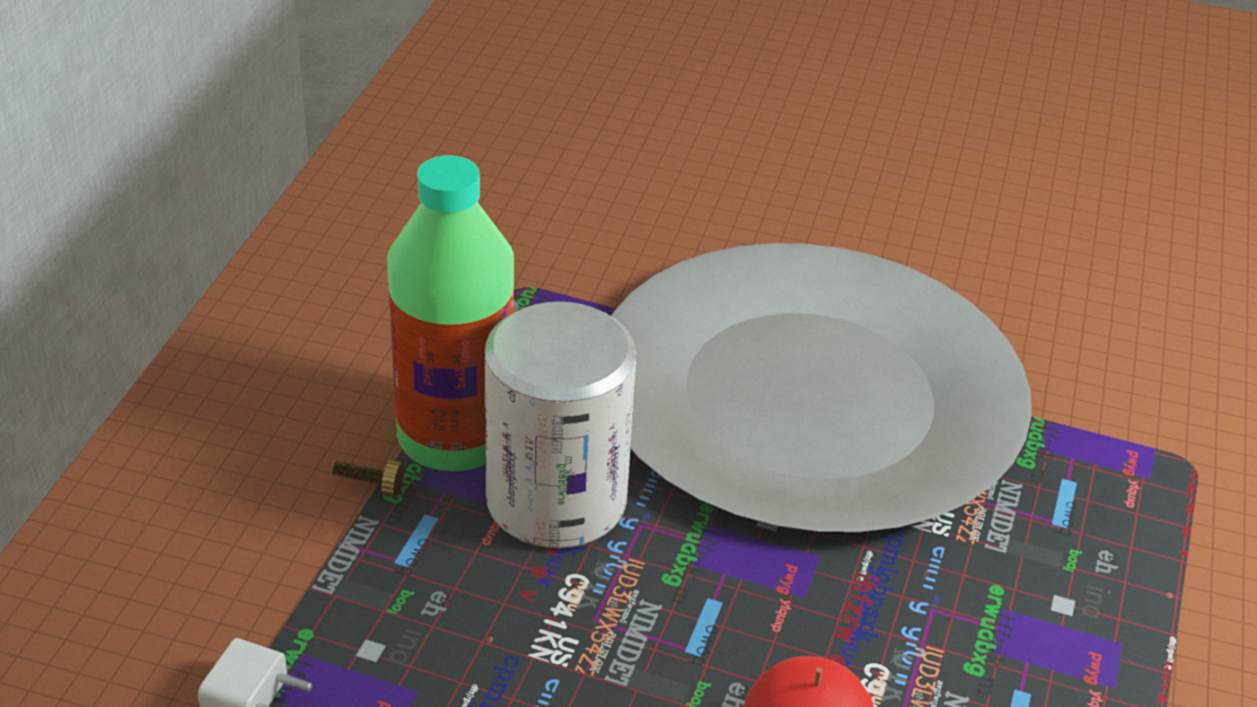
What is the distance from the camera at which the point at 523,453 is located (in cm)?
83.5

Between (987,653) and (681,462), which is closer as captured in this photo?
(987,653)

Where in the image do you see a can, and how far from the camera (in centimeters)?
(558,423), 81.6 centimeters

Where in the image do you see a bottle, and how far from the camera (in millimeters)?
(445, 316), 848 millimeters

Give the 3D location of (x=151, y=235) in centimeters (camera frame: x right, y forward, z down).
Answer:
(-40.6, 144.7, -10.0)

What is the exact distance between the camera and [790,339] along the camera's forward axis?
3.313ft

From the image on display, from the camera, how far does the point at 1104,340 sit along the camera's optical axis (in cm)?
103.2

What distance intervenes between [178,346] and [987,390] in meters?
0.467

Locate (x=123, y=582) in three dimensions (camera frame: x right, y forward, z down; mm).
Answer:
(-252, 849, 114)

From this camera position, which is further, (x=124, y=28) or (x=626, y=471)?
(x=124, y=28)

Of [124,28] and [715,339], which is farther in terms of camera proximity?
[124,28]

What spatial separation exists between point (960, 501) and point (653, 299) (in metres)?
0.229

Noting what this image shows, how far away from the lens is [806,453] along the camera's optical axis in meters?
0.936

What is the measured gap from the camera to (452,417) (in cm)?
89.3

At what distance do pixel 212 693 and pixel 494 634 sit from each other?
0.138m

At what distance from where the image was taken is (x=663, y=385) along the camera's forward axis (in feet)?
3.170

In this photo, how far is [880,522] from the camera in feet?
2.886

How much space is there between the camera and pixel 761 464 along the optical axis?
928mm

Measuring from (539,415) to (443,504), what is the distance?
11.2 cm
